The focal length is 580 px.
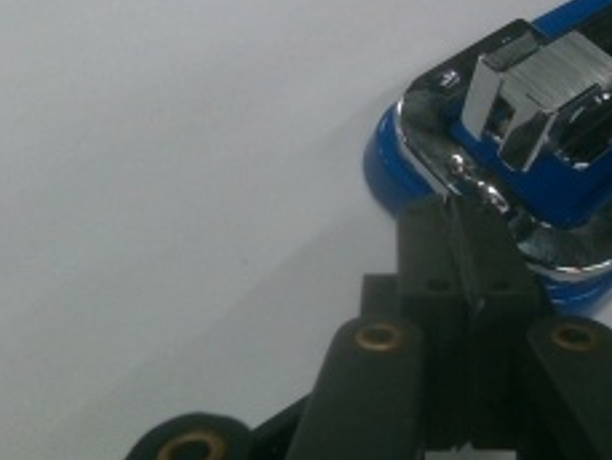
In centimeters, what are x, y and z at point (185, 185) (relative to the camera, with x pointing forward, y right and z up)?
(12.1, -2.4, 0.9)

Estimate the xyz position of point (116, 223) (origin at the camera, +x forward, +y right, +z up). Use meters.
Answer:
(0.117, -0.036, 0.001)

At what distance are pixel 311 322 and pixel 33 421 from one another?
0.153 ft

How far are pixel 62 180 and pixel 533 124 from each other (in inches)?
3.57

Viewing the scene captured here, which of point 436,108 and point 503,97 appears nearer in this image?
point 503,97

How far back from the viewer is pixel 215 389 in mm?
101

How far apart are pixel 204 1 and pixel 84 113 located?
0.042 meters

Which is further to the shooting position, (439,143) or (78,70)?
(78,70)

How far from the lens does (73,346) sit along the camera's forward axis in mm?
106

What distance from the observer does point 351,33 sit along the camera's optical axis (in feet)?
0.466

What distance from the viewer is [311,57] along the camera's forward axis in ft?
0.453

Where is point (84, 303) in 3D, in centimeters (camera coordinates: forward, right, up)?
(11.0, -3.9, -1.3)

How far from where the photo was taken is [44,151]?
0.126m

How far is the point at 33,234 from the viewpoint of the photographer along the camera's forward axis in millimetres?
116

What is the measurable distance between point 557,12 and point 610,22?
39mm

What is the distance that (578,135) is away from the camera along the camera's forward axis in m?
0.093

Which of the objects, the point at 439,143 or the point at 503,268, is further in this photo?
the point at 439,143

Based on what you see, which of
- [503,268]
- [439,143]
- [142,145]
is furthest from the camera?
[142,145]

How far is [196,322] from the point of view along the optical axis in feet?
0.352

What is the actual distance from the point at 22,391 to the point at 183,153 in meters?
0.052

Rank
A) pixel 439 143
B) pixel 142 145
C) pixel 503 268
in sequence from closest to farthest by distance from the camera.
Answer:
pixel 503 268 → pixel 439 143 → pixel 142 145

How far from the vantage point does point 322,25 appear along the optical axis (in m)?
0.143

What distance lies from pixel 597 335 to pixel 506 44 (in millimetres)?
48
